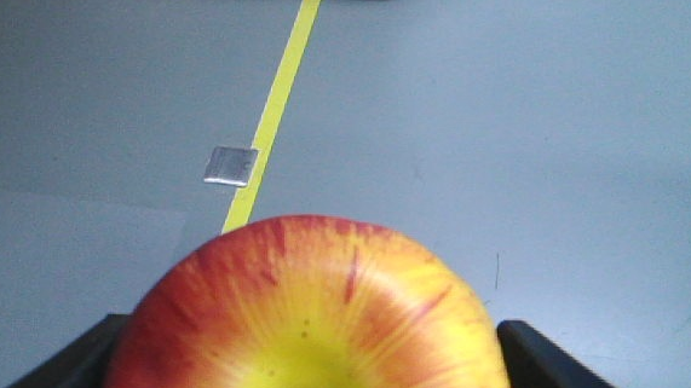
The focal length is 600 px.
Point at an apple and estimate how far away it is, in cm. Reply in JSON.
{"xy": [309, 372], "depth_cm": 9.5}
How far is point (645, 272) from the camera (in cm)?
117.4
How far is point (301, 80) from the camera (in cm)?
158.7
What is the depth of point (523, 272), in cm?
121.4
